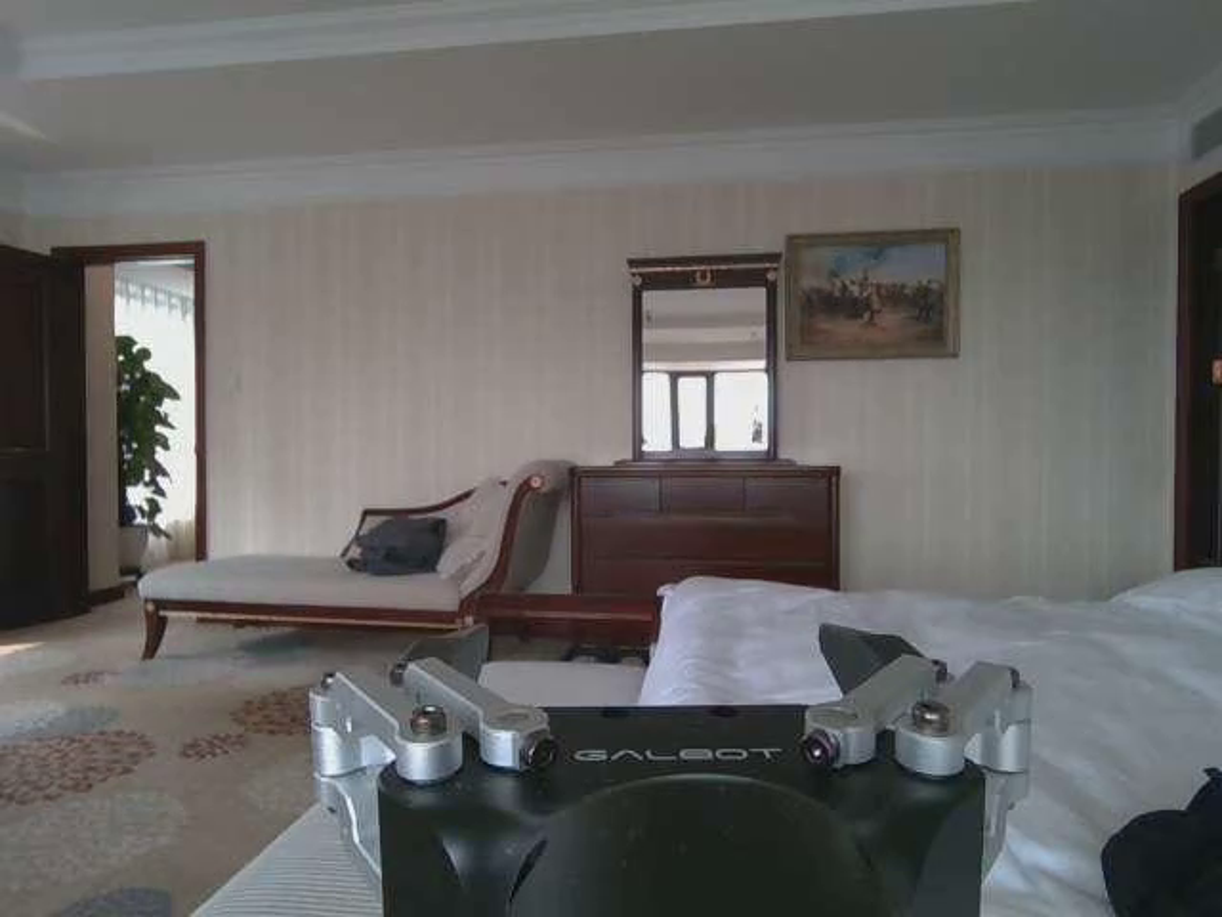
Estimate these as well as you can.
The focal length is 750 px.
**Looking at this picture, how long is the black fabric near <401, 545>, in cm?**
40

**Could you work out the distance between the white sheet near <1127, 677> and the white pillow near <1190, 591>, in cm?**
76

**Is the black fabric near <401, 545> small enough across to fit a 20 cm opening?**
No.

